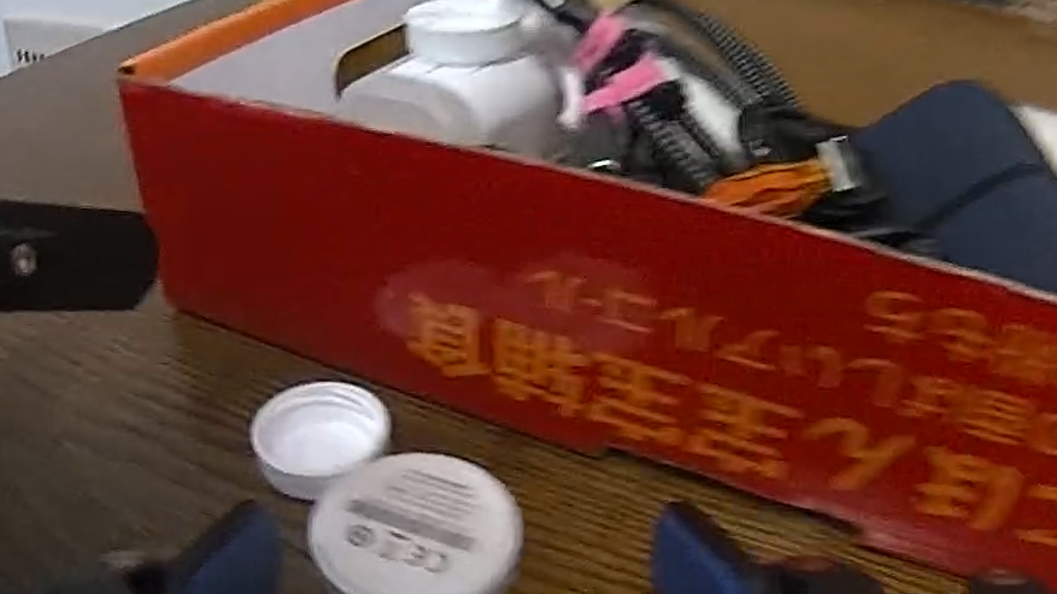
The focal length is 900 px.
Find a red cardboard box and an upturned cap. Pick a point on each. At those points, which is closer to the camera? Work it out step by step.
Red cardboard box: pixel (708, 306), depth ≈ 15.5 cm
Upturned cap: pixel (319, 434), depth ≈ 19.2 cm
Compare the depths: 15.5 < 19.2
Answer: red cardboard box
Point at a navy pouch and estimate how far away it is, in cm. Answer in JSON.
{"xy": [998, 186], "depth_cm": 18.7}
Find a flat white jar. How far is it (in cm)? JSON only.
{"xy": [414, 535], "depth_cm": 16.6}
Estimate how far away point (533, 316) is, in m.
0.18
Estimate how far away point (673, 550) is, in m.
0.12
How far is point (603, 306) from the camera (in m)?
0.17
